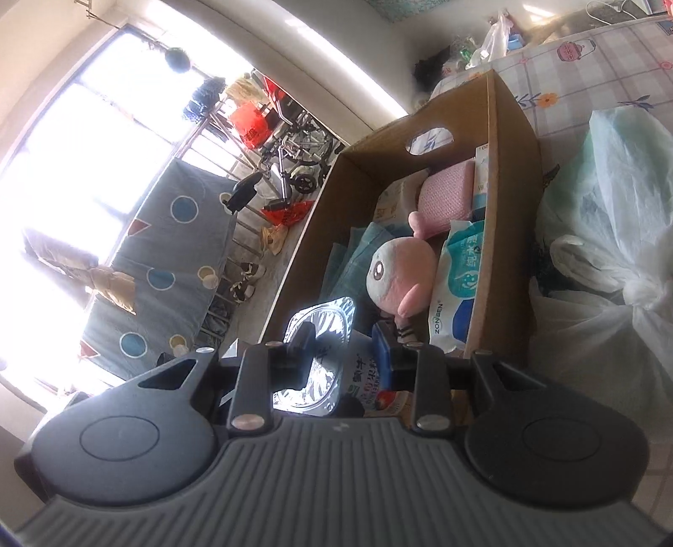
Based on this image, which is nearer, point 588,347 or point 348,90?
point 588,347

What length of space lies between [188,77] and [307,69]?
1555mm

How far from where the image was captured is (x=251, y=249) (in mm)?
2510

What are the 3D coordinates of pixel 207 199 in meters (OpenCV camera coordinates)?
(-1.067, -0.463, 2.330)

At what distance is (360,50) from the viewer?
140.5 cm

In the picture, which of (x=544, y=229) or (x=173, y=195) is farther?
(x=173, y=195)

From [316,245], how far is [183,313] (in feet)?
7.114

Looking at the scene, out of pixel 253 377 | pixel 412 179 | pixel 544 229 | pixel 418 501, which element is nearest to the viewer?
pixel 418 501

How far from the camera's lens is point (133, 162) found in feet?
6.970

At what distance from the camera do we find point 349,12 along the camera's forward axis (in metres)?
1.377

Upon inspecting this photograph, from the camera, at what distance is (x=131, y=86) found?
203.7cm

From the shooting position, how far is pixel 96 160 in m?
1.939

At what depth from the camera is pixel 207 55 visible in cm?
218.0

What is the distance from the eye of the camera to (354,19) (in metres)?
1.392

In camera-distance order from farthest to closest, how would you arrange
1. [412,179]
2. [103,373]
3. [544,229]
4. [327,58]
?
[103,373] → [327,58] → [412,179] → [544,229]

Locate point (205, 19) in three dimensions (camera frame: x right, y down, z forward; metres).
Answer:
(-0.727, -1.267, 1.195)

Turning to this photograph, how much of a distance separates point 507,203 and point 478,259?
0.073m

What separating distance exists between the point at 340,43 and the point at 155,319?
2.231 metres

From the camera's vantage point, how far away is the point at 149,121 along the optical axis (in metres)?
2.166

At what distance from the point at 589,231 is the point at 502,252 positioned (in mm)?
66

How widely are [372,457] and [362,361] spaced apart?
0.246ft

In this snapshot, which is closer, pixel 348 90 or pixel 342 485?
pixel 342 485

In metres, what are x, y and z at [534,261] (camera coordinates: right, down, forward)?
(0.150, 0.003, 0.213)
